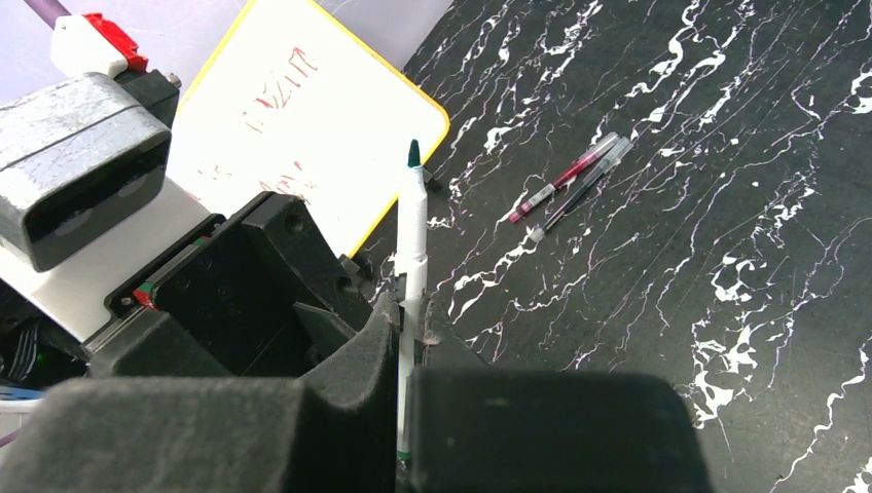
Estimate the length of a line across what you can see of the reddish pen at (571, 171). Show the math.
Physical span ≈ 14.1 cm
Endpoints: (511, 221), (616, 135)
Span in the image = √((616 − 511)² + (221 − 135)²) = 136 px
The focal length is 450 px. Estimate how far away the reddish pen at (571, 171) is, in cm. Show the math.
Depth = focal length × physical span ÷ span in the image = 450 × 14.1 ÷ 136 = 46.7 cm
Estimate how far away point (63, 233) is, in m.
0.115
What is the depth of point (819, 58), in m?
0.396
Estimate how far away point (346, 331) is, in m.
0.172
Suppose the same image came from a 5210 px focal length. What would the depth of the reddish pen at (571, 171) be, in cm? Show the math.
Depth = focal length × physical span ÷ span in the image = 5210 × 14.1 ÷ 136 = 540.2 cm
